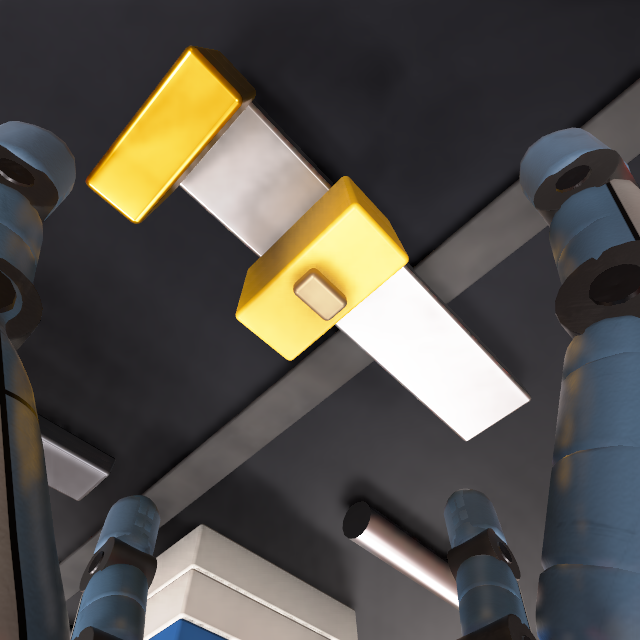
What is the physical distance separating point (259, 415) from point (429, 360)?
0.289 ft

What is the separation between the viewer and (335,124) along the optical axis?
0.552ft

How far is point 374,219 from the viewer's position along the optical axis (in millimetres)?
134

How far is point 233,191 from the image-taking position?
0.166 meters

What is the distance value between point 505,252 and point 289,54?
11.3 cm

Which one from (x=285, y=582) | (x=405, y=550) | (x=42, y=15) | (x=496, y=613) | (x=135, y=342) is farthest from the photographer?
(x=285, y=582)

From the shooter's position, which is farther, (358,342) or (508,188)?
(358,342)

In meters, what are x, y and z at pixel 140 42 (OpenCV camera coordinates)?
(-0.061, -0.094, 0.154)

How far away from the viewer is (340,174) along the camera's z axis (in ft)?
0.581

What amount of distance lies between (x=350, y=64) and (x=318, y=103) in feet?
0.055

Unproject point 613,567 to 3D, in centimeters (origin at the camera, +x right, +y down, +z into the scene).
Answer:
(2.7, 2.3, 4.2)

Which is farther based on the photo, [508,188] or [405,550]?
[405,550]

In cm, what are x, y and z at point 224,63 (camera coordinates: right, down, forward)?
(-2.8, -7.4, 13.1)

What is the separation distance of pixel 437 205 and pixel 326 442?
13.6 centimetres

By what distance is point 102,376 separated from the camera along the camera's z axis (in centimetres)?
22.0

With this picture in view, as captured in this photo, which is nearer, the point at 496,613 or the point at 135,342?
the point at 496,613

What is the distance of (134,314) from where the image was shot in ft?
0.670

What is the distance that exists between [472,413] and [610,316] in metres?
0.172

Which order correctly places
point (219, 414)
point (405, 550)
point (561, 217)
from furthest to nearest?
point (405, 550), point (219, 414), point (561, 217)

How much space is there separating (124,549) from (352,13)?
18.8 centimetres

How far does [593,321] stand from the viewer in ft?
0.203

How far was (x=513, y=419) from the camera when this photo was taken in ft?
0.793

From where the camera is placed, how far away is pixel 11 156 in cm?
8.6
